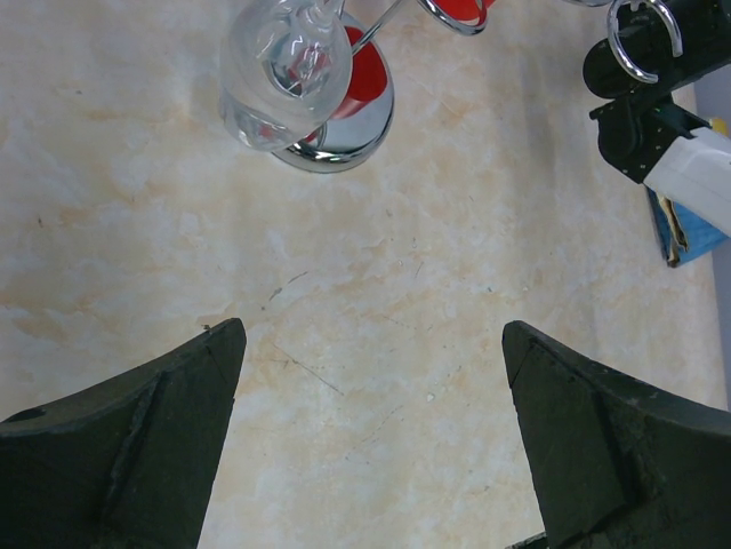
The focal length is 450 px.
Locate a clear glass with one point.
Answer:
(286, 63)

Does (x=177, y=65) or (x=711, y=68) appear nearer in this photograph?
(x=177, y=65)

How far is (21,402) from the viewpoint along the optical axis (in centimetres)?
26.8

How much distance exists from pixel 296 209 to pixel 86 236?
0.151 m

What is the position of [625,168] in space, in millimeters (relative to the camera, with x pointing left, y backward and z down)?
(-246, -429, -103)

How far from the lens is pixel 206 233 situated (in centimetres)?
33.1

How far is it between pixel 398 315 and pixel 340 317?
58 mm

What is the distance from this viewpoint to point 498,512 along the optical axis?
447 millimetres

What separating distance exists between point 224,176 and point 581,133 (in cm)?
46.2

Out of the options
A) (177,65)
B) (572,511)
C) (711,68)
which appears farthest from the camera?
(711,68)

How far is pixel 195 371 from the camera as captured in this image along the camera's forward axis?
11.1 cm

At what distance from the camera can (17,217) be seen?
10.84 inches

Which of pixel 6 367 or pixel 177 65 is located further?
pixel 177 65

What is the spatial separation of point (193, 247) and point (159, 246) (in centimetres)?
2.3

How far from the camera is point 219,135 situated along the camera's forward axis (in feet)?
1.123

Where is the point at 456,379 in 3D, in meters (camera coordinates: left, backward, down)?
(-0.083, -0.435, 0.101)

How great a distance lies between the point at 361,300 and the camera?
391 mm

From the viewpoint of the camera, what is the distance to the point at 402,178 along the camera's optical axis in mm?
425
